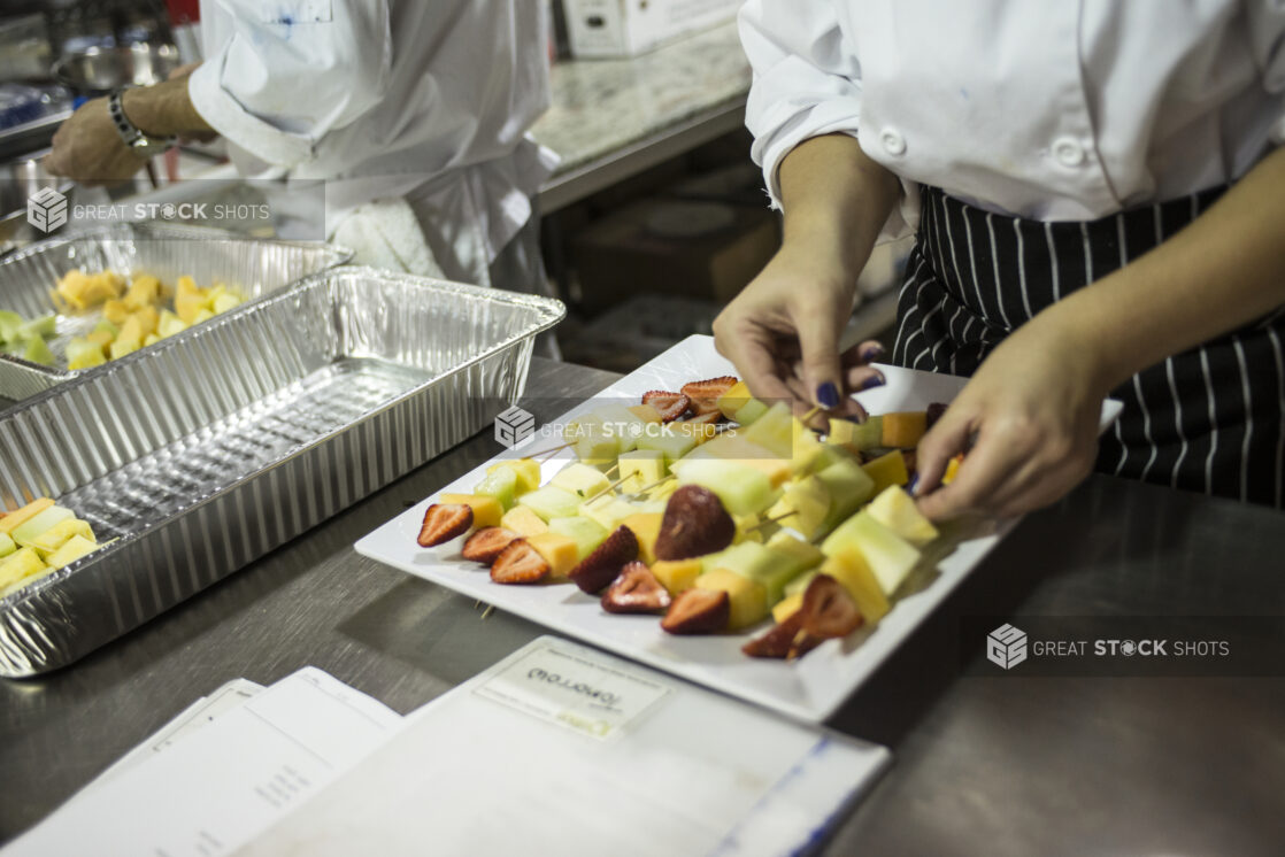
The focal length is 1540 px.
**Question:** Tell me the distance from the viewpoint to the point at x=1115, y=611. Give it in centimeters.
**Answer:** 90 centimeters.

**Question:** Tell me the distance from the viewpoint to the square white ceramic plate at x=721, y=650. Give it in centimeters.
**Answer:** 85 centimeters.

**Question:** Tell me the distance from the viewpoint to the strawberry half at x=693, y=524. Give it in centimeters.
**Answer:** 90 centimeters.

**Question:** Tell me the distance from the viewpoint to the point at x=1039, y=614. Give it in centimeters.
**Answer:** 91 centimeters.

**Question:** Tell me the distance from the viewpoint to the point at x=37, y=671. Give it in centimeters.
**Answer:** 96 centimeters.

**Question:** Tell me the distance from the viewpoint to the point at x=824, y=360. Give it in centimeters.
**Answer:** 93 centimeters.

